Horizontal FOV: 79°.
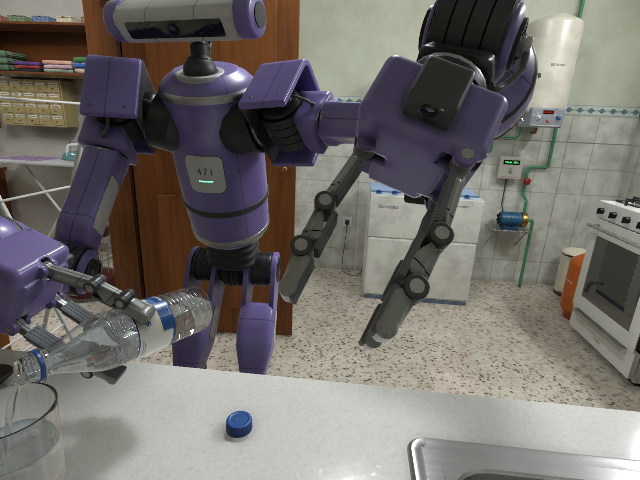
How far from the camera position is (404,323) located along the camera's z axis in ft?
8.547

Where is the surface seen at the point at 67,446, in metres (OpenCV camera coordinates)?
(-0.282, 0.231, 0.433)

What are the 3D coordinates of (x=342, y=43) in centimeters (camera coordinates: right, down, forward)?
(17.4, -151.7, 299.3)

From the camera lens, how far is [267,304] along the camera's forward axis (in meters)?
1.123

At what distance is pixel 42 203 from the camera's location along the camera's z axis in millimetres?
3628

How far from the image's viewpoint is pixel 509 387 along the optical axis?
2003 mm

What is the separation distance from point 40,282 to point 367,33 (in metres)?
3.079

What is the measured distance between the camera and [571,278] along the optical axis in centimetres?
268.8

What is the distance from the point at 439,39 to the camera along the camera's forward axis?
310 millimetres

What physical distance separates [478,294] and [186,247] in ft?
7.415

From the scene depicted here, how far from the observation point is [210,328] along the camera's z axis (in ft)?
3.703

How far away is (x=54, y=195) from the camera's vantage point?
3.593 m

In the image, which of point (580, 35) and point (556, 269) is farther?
point (556, 269)

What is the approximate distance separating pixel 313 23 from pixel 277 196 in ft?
5.459

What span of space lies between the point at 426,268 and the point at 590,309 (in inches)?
105.99

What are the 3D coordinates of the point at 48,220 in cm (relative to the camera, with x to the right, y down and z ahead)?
(-257.2, -18.5, 367.3)

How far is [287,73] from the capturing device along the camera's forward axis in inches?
30.77

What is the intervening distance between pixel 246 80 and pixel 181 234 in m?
1.509

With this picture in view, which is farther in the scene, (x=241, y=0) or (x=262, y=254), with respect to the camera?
(x=262, y=254)

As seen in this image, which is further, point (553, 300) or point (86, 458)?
point (553, 300)

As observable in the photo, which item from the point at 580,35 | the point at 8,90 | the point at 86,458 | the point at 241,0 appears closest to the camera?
the point at 86,458

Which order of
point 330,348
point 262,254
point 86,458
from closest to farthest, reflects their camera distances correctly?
point 86,458, point 262,254, point 330,348

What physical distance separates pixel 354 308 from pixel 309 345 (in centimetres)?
59.2
